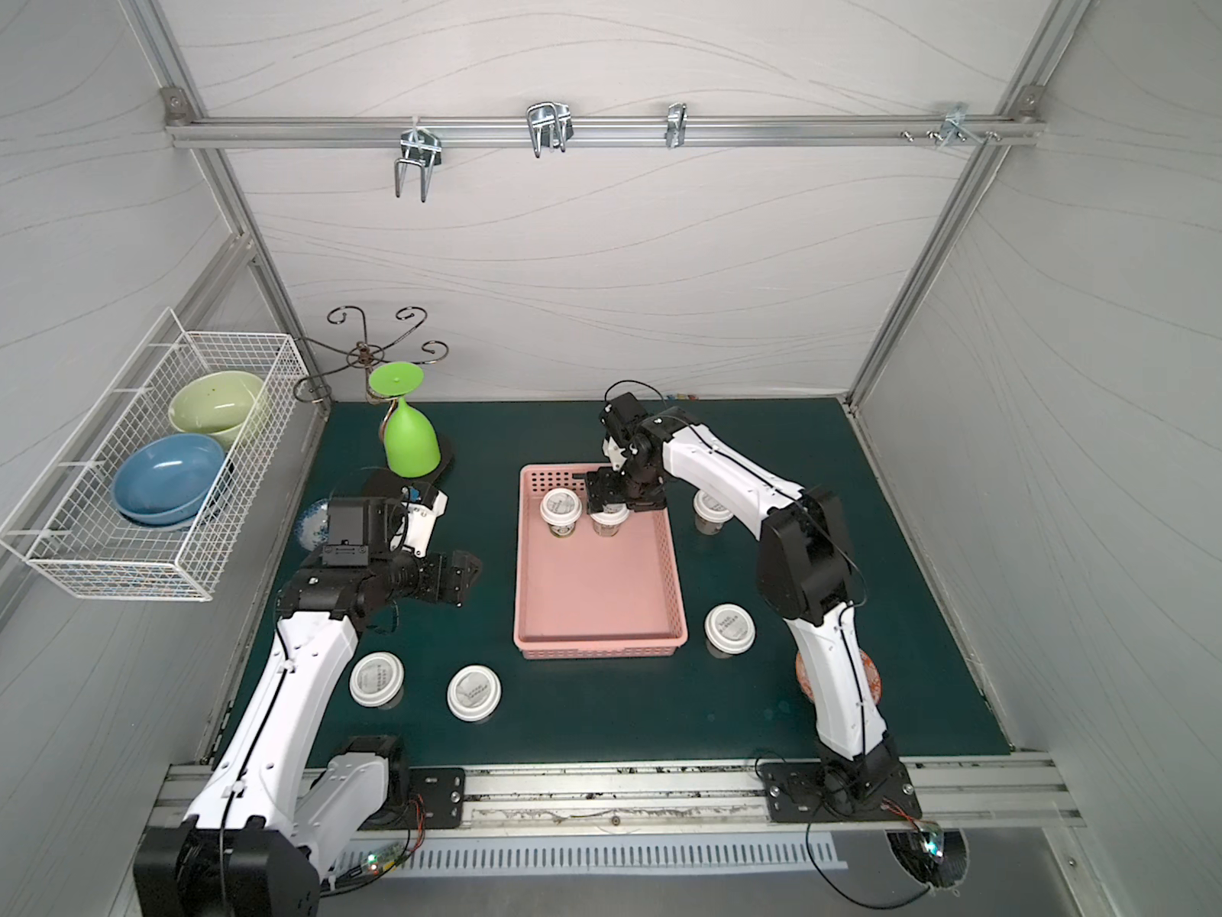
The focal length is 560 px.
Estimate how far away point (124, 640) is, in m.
0.70
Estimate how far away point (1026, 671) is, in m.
0.83
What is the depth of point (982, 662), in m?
0.92
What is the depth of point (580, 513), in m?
0.97
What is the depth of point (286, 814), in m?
0.42
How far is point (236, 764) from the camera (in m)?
0.42
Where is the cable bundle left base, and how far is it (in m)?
(390, 853), 0.700 m
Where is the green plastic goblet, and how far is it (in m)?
(411, 445), 0.854 m
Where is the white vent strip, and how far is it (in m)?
(512, 853), 0.713 m
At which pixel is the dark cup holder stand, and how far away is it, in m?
(363, 354), 0.851 m
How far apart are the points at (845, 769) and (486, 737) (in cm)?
47.2
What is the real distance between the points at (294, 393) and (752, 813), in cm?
84.6
